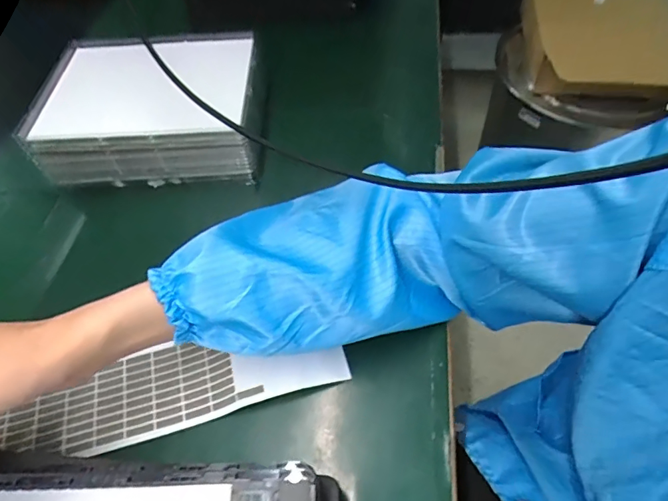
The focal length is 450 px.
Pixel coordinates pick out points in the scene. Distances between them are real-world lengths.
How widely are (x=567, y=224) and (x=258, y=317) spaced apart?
7.48 inches

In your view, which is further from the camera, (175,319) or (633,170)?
(175,319)

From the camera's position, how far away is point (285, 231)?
311mm

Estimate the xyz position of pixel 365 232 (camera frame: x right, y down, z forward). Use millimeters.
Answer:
(22, -12, 307)

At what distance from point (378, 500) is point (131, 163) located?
366 mm

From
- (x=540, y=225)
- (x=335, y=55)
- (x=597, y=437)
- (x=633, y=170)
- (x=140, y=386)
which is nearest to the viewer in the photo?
(x=633, y=170)

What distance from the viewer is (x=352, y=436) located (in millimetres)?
315

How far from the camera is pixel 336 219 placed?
312 mm

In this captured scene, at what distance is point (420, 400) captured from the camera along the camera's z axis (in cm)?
32.3

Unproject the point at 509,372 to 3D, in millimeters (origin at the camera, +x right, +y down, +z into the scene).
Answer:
(373, 258, 947)

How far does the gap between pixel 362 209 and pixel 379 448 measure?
0.165m

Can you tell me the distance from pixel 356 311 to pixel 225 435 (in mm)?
130

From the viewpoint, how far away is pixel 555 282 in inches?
10.24

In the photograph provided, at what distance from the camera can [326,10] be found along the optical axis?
58.4 centimetres

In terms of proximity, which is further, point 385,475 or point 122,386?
point 122,386

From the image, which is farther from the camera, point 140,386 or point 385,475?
point 140,386

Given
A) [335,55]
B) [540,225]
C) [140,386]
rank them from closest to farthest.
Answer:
1. [540,225]
2. [140,386]
3. [335,55]

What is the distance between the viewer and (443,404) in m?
0.325

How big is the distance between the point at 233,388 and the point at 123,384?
0.090 metres

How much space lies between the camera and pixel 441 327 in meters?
0.358

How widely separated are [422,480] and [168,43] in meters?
0.504

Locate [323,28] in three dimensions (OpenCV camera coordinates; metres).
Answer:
(-0.014, -0.306, 0.615)

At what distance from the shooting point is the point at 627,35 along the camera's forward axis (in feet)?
1.987
